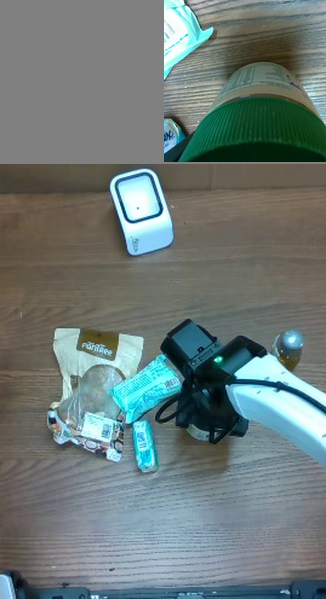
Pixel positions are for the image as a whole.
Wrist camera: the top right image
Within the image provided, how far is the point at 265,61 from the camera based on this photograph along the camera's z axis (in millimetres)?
117

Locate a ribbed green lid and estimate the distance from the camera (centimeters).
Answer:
(257,130), 5.1 centimeters

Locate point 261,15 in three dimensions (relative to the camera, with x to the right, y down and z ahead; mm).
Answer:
(12, -48, 105)

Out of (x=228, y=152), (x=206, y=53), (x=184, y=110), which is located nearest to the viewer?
(x=228, y=152)

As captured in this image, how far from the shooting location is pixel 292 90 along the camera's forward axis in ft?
0.25

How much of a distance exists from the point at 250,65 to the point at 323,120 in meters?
0.09

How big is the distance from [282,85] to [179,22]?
0.08 metres

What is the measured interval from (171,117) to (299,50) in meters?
0.14

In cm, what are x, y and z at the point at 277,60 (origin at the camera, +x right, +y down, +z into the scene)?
(2.6, -1.7, 11.5)

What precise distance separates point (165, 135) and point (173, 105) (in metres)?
0.03

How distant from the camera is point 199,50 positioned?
12.5cm

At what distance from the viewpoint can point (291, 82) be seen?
0.09 meters

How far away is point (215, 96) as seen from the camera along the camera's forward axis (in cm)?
13.8

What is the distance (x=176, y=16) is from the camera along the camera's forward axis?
101mm

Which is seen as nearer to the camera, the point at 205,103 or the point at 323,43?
the point at 323,43

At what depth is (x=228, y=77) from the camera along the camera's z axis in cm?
12.9

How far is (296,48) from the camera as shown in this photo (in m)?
0.11

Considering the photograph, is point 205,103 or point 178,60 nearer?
point 178,60
